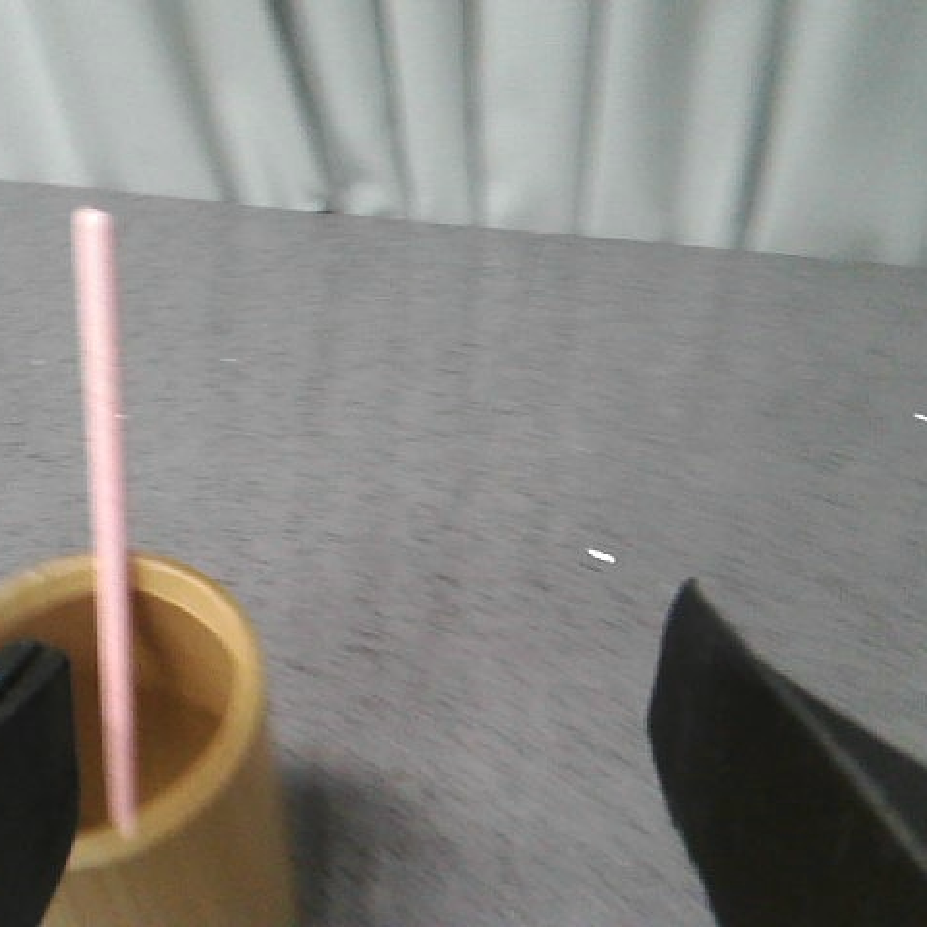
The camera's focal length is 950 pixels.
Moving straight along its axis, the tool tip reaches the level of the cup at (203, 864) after 69 mm.
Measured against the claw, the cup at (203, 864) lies left.
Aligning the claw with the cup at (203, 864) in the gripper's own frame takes 33 mm left and 92 mm down.
